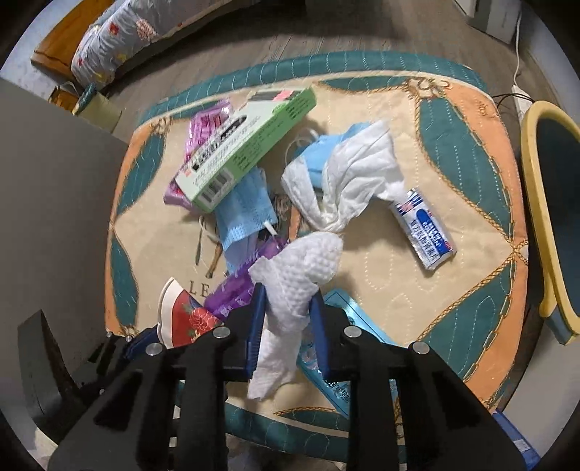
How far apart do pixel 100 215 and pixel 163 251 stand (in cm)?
31.0

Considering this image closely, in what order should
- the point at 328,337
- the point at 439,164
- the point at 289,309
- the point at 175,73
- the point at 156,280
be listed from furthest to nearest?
the point at 175,73 → the point at 156,280 → the point at 439,164 → the point at 289,309 → the point at 328,337

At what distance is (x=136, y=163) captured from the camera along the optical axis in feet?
0.866

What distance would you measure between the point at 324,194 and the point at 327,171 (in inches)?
0.63

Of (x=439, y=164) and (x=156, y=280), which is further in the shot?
(x=156, y=280)

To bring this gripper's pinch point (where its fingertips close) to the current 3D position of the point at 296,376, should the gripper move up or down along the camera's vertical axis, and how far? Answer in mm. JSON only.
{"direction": "down", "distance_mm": 75}

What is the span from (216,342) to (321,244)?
7.3cm

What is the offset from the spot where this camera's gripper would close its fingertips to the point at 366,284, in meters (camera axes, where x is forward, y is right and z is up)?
(0.024, 0.057, 0.002)

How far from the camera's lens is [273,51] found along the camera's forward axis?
1.752ft

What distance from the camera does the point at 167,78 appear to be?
713 millimetres

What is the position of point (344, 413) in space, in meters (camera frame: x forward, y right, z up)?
(0.132, 0.045, -0.139)

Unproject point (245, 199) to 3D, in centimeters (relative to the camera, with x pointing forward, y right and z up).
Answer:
(16.8, -3.2, 2.9)

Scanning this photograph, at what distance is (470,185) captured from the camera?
0.127 meters

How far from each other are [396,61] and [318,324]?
0.240m

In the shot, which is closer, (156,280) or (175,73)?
(156,280)

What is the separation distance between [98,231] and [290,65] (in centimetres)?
48.7

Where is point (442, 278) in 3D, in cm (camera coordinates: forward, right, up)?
(13.0, 11.2, -2.9)

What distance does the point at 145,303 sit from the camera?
0.222 m

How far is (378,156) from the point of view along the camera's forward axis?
0.395 feet

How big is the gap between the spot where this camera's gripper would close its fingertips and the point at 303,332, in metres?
0.041

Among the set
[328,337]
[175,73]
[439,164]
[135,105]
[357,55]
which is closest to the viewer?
[328,337]

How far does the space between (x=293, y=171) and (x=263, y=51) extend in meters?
0.695

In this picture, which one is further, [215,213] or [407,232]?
[215,213]

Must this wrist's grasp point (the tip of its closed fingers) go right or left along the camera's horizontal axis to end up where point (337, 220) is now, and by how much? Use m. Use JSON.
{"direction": "right", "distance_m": 0.033}

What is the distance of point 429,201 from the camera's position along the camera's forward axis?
141 millimetres

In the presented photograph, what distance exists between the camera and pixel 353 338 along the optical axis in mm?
73

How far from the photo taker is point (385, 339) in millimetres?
135
